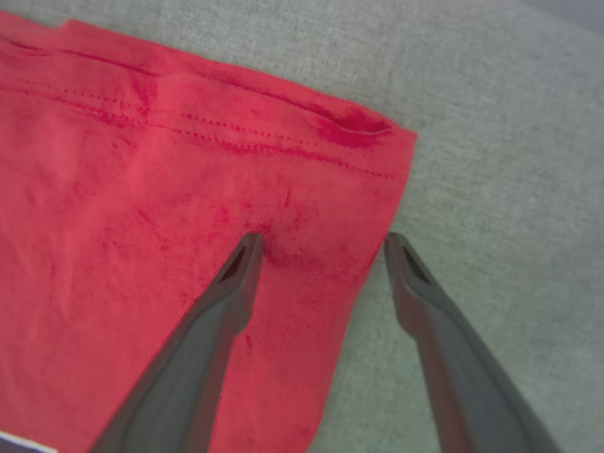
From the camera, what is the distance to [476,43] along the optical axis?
122 millimetres

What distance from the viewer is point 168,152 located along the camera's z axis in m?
0.12

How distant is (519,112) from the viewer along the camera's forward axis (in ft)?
0.40

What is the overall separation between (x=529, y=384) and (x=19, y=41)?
25.4 cm

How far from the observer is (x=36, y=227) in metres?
0.13

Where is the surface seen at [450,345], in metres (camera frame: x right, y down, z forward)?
(0.033, 0.027, 0.067)

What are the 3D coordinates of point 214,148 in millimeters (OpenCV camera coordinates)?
(-34, -30, 121)

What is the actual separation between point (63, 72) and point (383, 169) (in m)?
0.13

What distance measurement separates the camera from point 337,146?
0.12 metres

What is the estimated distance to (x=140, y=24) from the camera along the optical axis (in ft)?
0.40

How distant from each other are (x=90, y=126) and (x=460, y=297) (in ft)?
0.54

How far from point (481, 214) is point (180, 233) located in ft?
0.41

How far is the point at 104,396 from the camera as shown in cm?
12.6

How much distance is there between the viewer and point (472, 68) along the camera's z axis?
0.401 feet

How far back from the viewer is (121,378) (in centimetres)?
12.7

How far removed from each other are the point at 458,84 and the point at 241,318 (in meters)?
0.12

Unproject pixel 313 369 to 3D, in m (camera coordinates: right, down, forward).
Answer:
(0.005, 0.060, 0.130)
